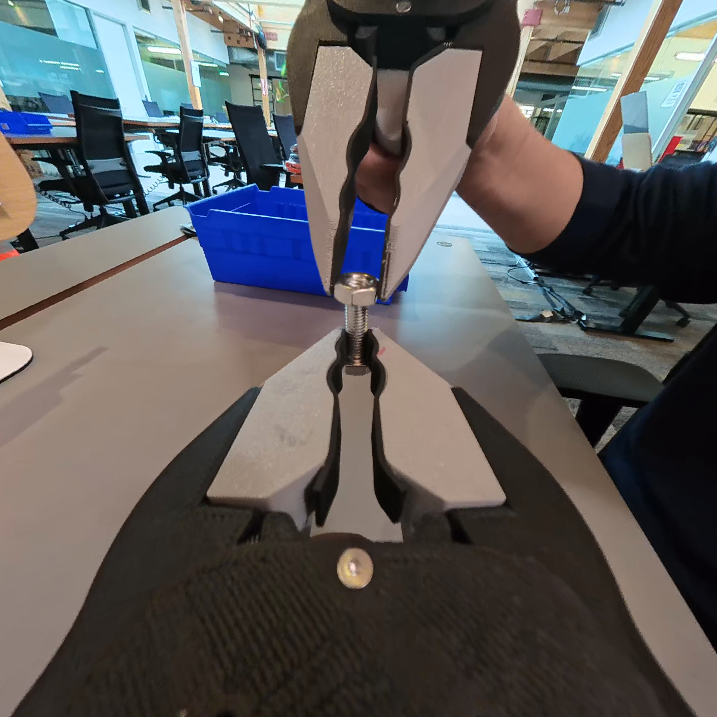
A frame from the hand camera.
direct distance the nut located at <355, 291>–the bench located at <116, 368> (centimeters): 28.3
the point at <576, 500> range from camera (centimeters): 21.3
the bench located at <116, 368>/the point at <12, 59> farther from lens: point at <12, 59>
d(the point at <534, 624>, the bolt located at <355, 337>) (centimeters): 10.3
the point at <656, 401> / the point at <12, 59> distance (centimeters): 727.7
the bolt located at <355, 337> observed depth (centimeters): 13.1
